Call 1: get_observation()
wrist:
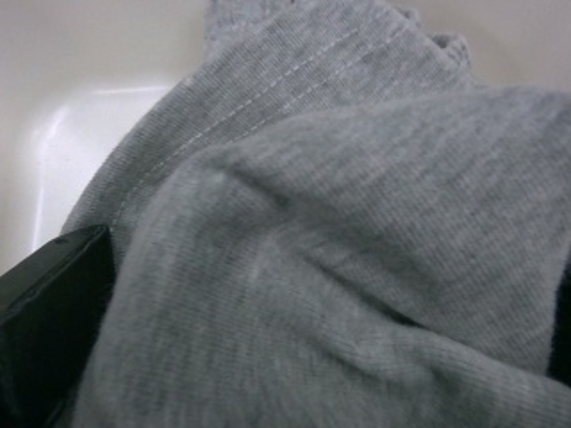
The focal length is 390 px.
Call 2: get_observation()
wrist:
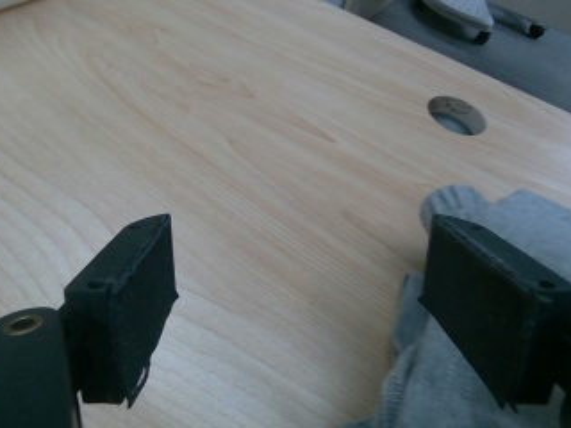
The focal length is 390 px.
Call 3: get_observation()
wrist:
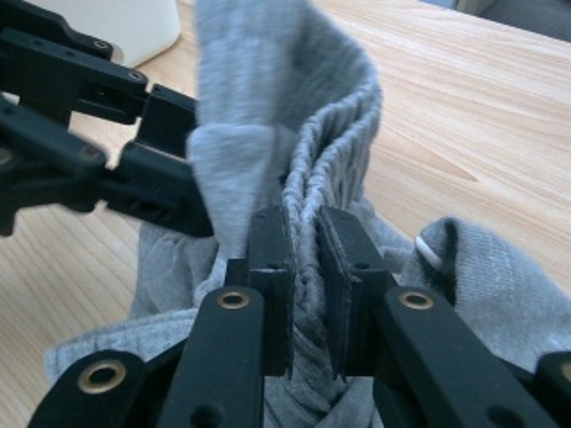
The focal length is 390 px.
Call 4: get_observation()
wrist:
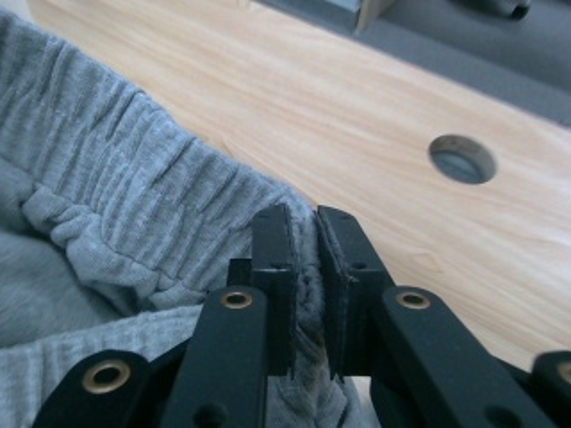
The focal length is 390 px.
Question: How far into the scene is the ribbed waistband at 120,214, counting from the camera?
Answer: That's 16cm.

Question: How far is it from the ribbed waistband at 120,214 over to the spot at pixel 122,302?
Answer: Somewhere around 4cm.

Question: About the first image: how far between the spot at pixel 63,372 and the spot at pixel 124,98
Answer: My estimate is 13cm.

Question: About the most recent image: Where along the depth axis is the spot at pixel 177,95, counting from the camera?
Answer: It's about 31cm away.

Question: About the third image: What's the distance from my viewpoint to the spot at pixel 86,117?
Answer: It's about 30cm away.

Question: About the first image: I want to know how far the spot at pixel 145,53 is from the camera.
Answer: It's roughly 16cm from the lens.

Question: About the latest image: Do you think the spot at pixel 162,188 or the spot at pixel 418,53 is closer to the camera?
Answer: I'd say the spot at pixel 162,188.

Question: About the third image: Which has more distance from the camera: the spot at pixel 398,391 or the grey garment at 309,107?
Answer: That's the grey garment at 309,107.

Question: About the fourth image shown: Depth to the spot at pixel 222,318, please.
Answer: Maybe 6cm.

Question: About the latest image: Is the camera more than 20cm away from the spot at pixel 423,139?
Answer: Yes.

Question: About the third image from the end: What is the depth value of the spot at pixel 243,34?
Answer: I'd say 35cm.

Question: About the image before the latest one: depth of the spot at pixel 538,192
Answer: The depth is 24cm.

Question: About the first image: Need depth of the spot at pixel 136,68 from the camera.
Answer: 16cm.

